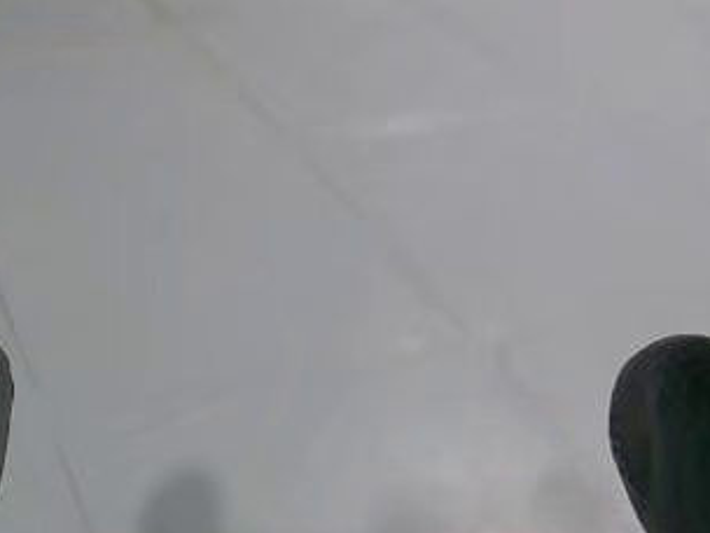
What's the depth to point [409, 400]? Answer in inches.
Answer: 8.8
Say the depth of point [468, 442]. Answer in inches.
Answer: 8.5
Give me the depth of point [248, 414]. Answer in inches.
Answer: 8.4
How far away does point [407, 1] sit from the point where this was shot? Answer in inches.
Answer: 17.0
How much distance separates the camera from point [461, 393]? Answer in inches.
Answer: 9.0
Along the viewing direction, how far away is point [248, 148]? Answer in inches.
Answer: 12.3
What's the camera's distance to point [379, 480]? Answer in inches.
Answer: 8.0
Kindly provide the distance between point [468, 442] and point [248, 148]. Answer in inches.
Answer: 5.5
